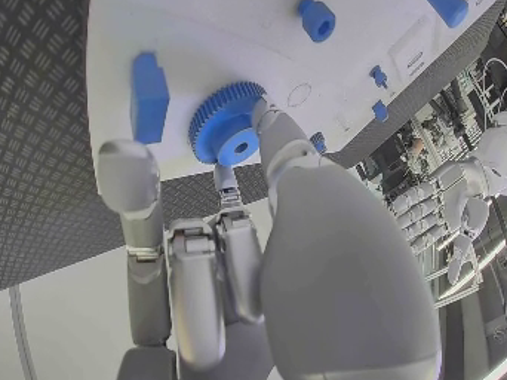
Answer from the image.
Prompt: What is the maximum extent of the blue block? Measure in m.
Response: 0.031 meters

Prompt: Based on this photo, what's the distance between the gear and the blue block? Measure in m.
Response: 0.062 meters

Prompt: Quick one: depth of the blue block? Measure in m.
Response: 0.057 meters

